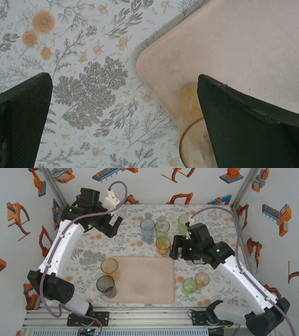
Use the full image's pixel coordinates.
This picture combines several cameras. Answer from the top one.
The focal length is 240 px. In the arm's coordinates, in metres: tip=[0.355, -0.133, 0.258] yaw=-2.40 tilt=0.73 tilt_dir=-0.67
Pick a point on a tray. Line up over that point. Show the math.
Tray: pixel (257, 24)
Going straight down, the gripper lands at: (147, 38)
Error right in the picture ≈ 0.167 m
Error up in the picture ≈ 0.023 m
Picture right, in the arm's axes = (cos(yaw), sin(yaw)) = (cos(-2.40), sin(-2.40)) = (-0.737, -0.675)
Picture up, in the arm's axes = (-sin(yaw), cos(yaw)) = (0.675, -0.737)
Move = error right * picture right + error up * picture up = 0.167 * (-0.737, -0.675) + 0.023 * (0.675, -0.737) = (-0.108, -0.130) m
New position = tip + move = (0.355, -0.133) + (-0.108, -0.130) = (0.247, -0.263) m
Distance to move = sqrt((-0.108)^2 + (-0.130)^2) = 0.169 m
Lined up already (within 0.02 m)? 0.169 >= 0.02, so no
